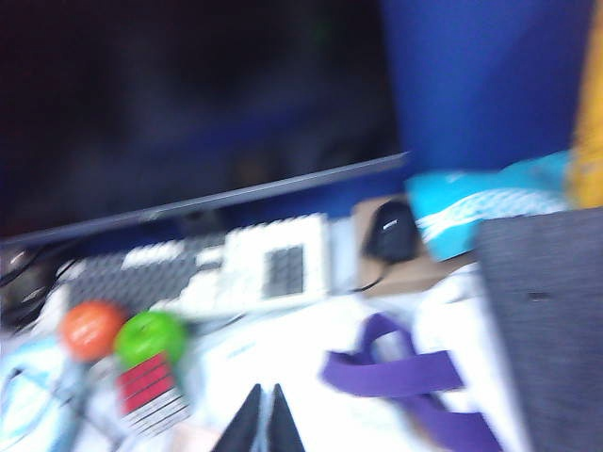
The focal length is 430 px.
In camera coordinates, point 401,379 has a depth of 38 cm.
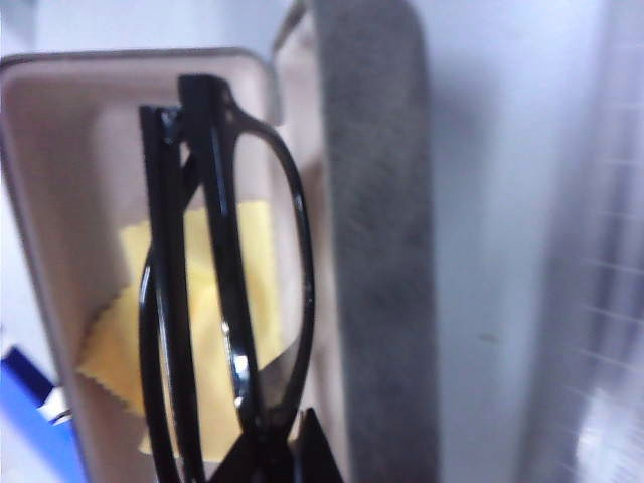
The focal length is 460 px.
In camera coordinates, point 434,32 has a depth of 10 cm.
